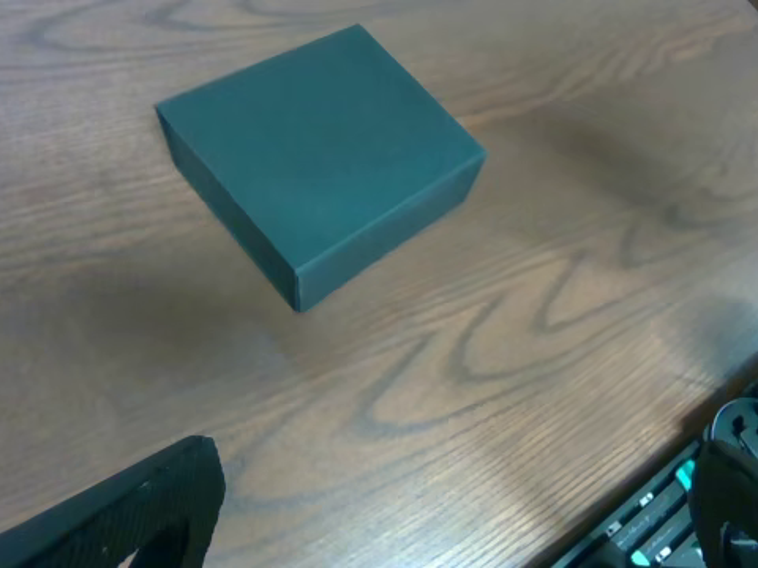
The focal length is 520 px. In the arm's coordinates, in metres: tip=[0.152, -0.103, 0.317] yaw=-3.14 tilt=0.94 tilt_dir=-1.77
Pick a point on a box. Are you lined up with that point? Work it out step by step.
Box: pixel (327, 158)
Spot straight below the gripper: (334, 519)
Error right in the image ≈ -0.039 m
Error up in the image ≈ 0.258 m
Image right, in the arm's axes = (cos(yaw), sin(yaw)) = (cos(-3.14), sin(-3.14)) = (-1.000, -0.002)
Image up, in the arm's axes = (-sin(yaw), cos(yaw)) = (0.002, -1.000)
Move = error right × image right + error up × image up = -0.039 × (-1.000, -0.002) + 0.258 × (0.002, -1.000) = (0.040, -0.258) m
Target = tip + move = (0.152, -0.103) + (0.040, -0.258) = (0.192, -0.361) m
Length of the move = √(0.040² + (-0.258)²) = 0.261 m
Lined up (within 0.02 m)? 0.261 ≥ 0.02, so no
